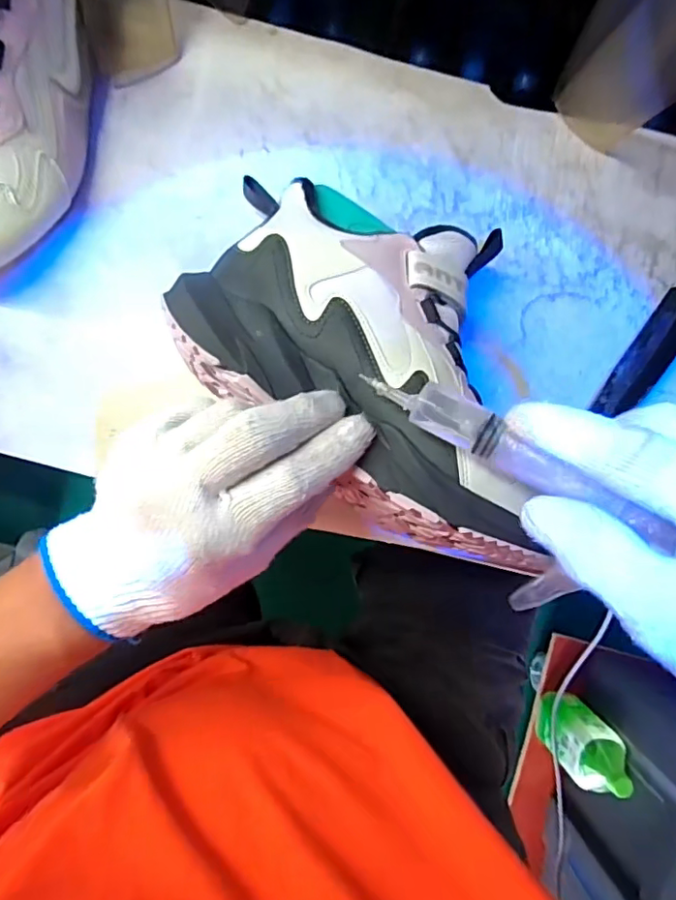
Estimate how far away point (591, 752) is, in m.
0.864
